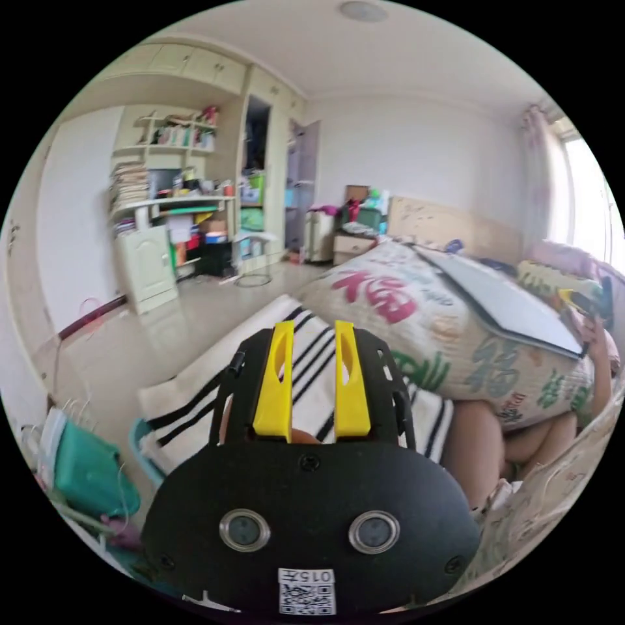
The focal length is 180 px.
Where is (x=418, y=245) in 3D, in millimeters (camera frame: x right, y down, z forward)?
(1115, -786, 1694)

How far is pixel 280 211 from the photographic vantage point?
6.525ft

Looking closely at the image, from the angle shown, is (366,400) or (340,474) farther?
(366,400)

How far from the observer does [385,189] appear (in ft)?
6.28

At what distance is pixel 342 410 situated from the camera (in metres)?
0.07

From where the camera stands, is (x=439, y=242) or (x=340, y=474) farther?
(x=439, y=242)

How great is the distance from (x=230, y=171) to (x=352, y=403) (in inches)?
81.54

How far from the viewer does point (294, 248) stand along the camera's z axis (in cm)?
252.7

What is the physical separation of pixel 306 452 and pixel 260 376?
42 millimetres

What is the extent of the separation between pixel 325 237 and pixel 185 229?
1622mm

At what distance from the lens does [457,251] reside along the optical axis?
1.76m

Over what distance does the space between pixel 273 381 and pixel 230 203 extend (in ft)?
6.40

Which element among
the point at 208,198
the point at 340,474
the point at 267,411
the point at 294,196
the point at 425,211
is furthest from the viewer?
the point at 294,196

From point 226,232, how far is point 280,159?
1100 mm

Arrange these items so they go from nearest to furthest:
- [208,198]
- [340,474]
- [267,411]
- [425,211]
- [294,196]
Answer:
[340,474]
[267,411]
[208,198]
[425,211]
[294,196]

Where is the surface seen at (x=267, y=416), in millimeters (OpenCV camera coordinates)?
(-19, 38, 65)

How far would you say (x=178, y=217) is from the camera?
1.31m

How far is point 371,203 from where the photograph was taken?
1.95 m

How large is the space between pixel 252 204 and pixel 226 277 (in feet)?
2.73

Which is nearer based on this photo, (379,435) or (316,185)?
(379,435)

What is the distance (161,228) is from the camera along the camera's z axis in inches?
42.43

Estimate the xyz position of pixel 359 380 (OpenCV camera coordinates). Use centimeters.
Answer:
(2.0, 2.8, 7.9)

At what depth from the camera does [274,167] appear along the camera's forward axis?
1606mm
